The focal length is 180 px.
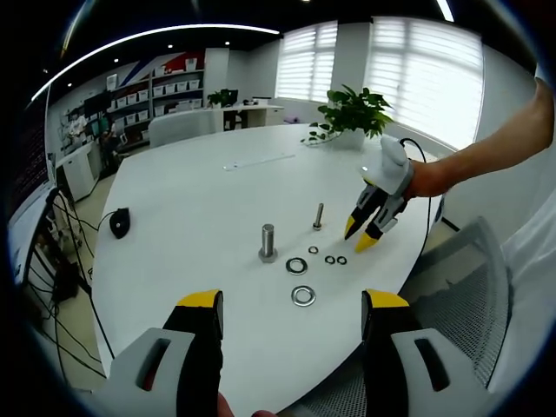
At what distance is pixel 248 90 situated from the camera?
366.9cm

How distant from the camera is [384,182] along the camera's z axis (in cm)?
23.6

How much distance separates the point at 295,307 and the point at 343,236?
0.608 ft

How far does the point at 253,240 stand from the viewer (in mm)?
338

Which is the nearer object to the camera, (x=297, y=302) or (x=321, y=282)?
(x=297, y=302)

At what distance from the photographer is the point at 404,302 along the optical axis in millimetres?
79

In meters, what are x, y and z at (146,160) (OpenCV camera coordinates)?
(-0.645, -0.241, 0.639)

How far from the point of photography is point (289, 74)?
279.2 centimetres

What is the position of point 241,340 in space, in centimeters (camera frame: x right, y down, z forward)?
(-5.9, 16.3, 19.0)

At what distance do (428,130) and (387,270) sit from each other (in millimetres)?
2250

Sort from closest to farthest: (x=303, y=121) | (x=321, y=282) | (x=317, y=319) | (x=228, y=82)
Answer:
1. (x=317, y=319)
2. (x=321, y=282)
3. (x=303, y=121)
4. (x=228, y=82)

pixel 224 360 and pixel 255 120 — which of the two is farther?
pixel 255 120

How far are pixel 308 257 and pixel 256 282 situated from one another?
0.337 feet

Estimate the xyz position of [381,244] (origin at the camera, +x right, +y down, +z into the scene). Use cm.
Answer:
(20.3, 6.8, 35.3)

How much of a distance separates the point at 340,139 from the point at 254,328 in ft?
3.14

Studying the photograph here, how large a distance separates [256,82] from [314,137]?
3.70m

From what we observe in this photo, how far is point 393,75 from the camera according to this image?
156.1 centimetres

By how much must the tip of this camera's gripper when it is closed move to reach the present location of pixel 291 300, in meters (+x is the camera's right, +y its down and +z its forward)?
(0.003, 0.069, 0.132)

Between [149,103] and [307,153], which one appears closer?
[307,153]

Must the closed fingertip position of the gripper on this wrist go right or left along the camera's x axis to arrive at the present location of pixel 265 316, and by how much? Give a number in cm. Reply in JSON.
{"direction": "left", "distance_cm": 3.3}

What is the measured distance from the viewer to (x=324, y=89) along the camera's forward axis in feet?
8.04

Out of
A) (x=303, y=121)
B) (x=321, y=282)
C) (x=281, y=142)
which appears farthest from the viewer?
(x=303, y=121)

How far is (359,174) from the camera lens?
64.2 cm

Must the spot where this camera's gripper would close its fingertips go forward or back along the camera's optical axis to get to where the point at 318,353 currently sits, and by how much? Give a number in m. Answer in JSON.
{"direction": "forward", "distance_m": 0.068}

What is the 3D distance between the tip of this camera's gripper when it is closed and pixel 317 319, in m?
0.15

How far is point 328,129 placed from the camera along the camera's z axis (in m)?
0.86

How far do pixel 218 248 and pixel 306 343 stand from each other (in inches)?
8.58
